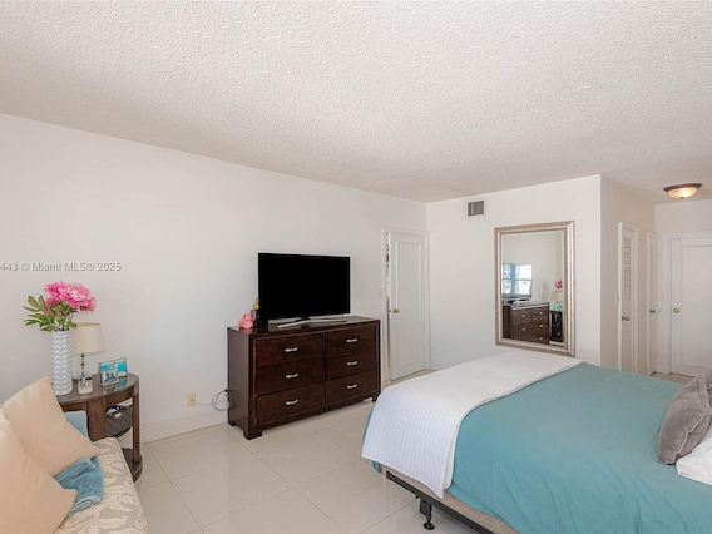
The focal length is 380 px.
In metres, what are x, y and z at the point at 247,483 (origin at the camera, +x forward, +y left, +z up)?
(2.66, 0.75, -1.49)

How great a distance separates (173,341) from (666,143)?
4.37 metres

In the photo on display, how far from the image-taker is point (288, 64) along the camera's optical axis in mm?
1912

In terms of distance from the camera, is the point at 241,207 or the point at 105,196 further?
the point at 241,207

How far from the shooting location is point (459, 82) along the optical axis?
207 centimetres

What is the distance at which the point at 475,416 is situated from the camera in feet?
6.69

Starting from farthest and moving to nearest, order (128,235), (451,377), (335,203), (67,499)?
1. (335,203)
2. (128,235)
3. (451,377)
4. (67,499)

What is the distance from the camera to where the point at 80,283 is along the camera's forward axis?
291cm

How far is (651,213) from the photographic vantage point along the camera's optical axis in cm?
538

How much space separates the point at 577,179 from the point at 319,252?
2.94 metres

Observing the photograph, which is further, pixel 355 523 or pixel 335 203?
pixel 335 203

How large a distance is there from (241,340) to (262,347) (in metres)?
0.22

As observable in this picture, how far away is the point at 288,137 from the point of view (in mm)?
2945

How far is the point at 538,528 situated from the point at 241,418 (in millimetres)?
2579

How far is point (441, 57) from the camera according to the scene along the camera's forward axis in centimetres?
183

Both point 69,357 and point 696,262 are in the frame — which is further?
point 696,262

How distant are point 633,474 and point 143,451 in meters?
3.27

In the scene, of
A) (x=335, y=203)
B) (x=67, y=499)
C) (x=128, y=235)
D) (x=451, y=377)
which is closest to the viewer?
(x=67, y=499)

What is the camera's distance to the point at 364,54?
1.82 metres

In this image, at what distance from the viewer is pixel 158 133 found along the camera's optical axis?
292 centimetres

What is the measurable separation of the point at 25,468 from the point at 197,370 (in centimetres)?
217

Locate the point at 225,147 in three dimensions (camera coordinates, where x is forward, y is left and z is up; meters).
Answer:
(3.22, 1.09, 1.00)

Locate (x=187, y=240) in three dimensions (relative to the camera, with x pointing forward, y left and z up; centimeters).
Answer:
(344, 150, 24)
